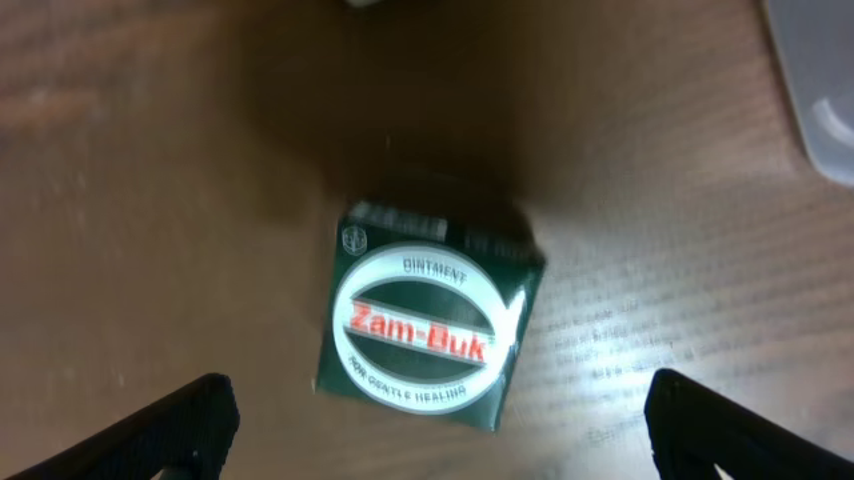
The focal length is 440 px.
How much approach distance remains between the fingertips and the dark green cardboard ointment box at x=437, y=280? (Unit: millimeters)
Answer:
40
